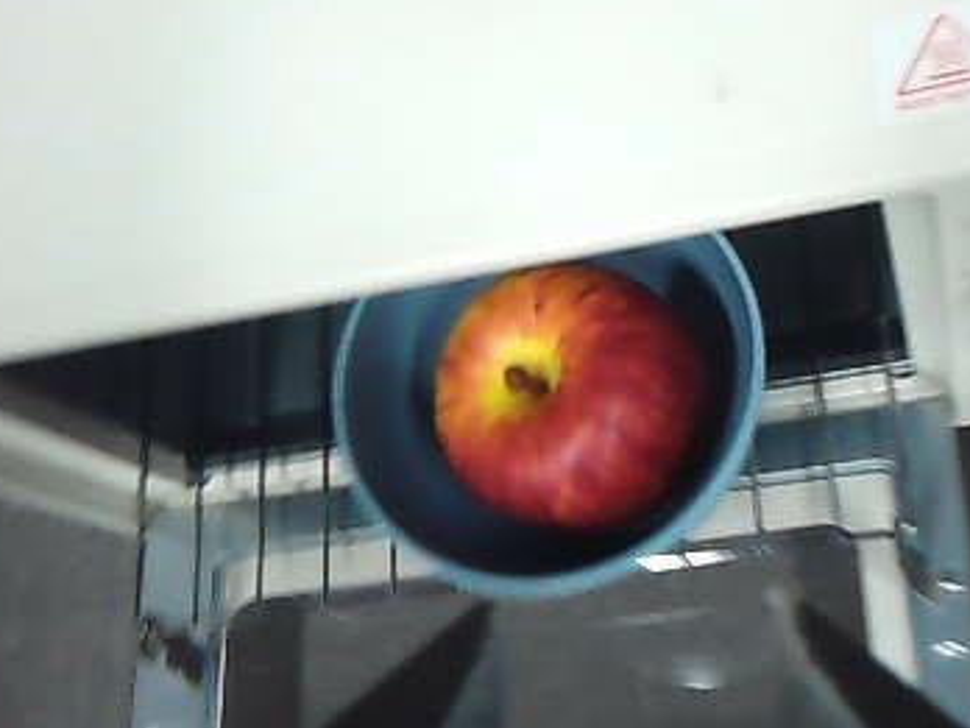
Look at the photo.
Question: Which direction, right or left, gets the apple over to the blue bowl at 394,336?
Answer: left

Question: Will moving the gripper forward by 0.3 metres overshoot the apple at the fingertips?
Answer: yes

